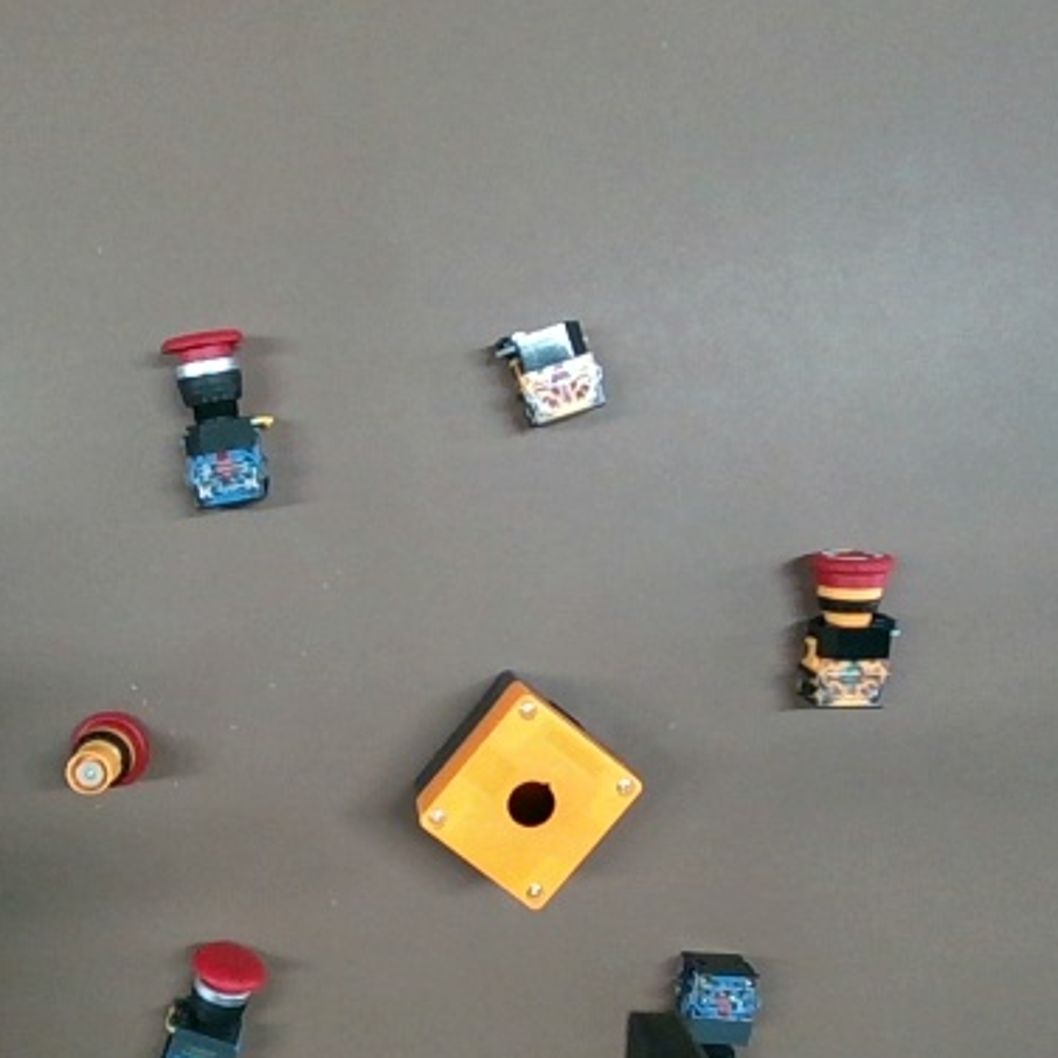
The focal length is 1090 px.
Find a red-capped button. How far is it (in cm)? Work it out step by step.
Location: (229, 966)
Edge pixels: (196, 959), (264, 976)
Apparent size = √((264 − 196)² + (976 − 959)²) = 70 px
Actual size ≈ 3.5 cm
Depth = focal length × actual size / apparent size = 1090 × 3.5 / 70 = 54.5 cm
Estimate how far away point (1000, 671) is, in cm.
55.1
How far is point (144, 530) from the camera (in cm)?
52.3
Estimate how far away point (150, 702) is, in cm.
53.8
